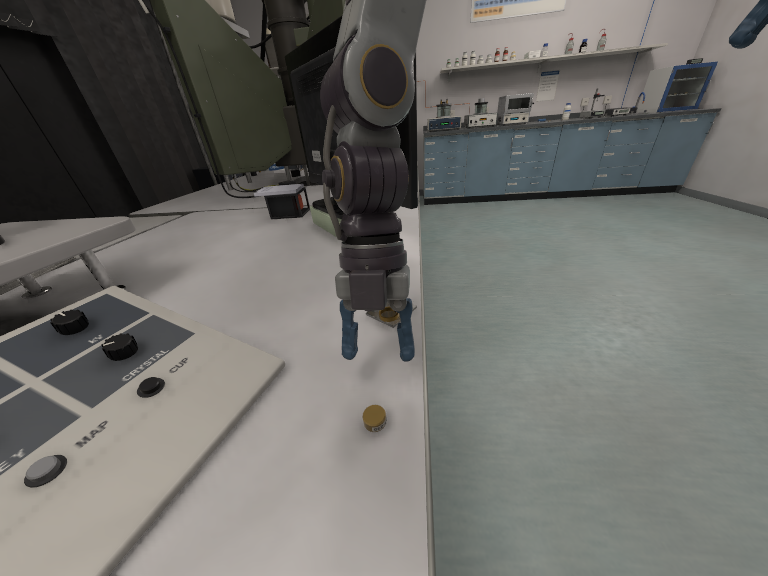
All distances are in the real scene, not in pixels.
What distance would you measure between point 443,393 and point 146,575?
109.9cm

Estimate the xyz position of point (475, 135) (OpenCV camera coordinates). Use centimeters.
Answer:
(108.8, -181.3, 323.0)

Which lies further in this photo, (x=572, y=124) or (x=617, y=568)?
(x=572, y=124)

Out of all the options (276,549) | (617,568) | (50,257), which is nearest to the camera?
(276,549)

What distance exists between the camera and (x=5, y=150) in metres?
1.55

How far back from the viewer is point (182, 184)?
2.57 metres

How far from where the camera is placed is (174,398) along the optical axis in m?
0.30

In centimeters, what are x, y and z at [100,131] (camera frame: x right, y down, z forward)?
(-210.2, -116.0, 201.4)

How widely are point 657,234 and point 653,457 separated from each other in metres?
2.35

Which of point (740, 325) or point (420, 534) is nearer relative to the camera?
point (420, 534)

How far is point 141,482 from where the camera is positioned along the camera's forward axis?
0.792 feet

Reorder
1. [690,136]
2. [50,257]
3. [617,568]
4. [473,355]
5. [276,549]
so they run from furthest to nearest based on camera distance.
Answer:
[690,136] → [473,355] → [617,568] → [50,257] → [276,549]

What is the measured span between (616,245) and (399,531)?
9.423ft

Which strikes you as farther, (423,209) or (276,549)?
(423,209)

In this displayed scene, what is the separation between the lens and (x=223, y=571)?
0.662 feet

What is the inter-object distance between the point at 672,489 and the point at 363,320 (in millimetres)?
1143

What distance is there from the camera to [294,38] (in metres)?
1.25

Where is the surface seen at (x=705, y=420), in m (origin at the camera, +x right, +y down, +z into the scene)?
(1.183, 0.488, 1.000)

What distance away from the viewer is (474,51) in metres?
3.20

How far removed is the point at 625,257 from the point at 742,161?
81.80 inches

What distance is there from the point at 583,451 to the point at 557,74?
4252 millimetres

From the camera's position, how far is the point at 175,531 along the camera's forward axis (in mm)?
225

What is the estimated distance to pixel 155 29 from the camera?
2.32 meters
